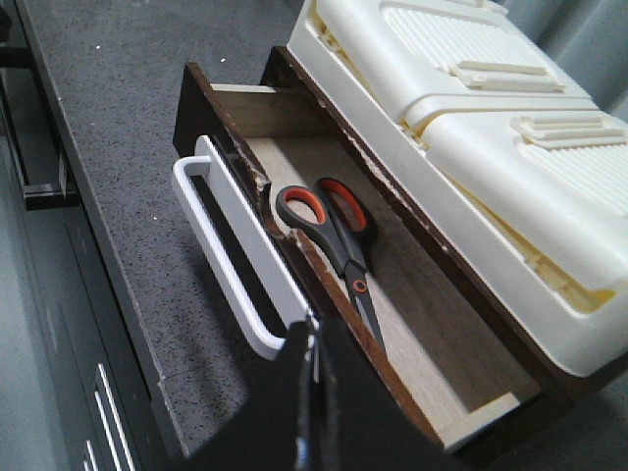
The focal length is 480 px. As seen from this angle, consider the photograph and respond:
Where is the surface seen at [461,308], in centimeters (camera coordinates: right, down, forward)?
(11.0, 6.3, 36.7)

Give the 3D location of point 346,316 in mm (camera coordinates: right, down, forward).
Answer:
(15, 47, 246)

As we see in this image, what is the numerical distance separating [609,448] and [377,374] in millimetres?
427

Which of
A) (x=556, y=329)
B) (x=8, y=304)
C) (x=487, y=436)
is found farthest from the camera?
(x=8, y=304)

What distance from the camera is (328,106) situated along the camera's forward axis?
0.364 m

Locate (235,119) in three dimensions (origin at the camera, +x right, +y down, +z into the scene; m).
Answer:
(-0.072, -0.093, 0.423)

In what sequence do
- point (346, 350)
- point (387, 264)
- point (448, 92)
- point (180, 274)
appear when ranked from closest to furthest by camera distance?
point (346, 350) < point (448, 92) < point (387, 264) < point (180, 274)

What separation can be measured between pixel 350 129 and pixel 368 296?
0.122m

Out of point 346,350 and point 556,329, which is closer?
point 346,350

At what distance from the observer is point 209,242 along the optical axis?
289mm

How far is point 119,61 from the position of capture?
2.256 feet

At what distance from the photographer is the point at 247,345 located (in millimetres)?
439

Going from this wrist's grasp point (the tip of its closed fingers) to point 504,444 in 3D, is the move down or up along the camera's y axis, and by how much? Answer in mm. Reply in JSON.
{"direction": "down", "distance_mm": 92}

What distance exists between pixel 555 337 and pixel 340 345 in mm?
198

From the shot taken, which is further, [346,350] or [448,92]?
[448,92]

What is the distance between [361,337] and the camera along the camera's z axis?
24.0cm

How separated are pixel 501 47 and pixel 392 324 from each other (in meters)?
0.264

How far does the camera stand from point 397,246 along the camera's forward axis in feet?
1.320

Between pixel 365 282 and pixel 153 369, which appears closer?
pixel 365 282

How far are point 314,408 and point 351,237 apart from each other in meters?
0.290

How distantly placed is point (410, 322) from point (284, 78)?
22.9 centimetres

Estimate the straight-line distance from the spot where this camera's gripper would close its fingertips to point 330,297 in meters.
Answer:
0.136

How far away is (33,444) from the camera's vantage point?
106.6 cm

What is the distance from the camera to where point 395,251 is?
39.8 centimetres

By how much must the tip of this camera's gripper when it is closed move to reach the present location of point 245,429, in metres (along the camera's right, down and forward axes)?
(-0.011, -0.002, -0.047)

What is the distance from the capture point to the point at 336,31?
1.169ft

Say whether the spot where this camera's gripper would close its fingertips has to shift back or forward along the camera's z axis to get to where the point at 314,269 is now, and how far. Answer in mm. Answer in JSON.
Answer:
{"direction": "forward", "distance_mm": 145}
